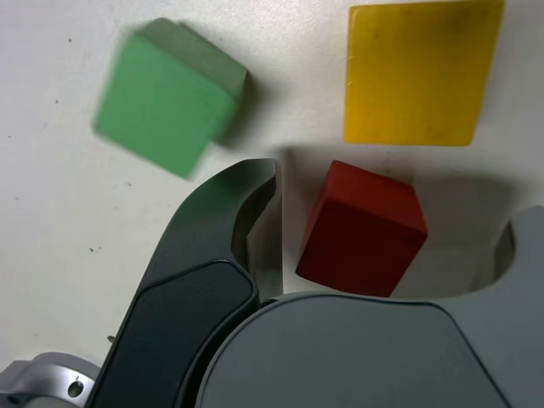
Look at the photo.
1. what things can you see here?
a green cube, a yellow cube and a red cube on a pale surface, plus parts of the gripper.
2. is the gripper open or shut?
it's open
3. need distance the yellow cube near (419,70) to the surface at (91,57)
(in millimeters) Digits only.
144
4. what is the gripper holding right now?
nothing, its jaws aren't closed on anything
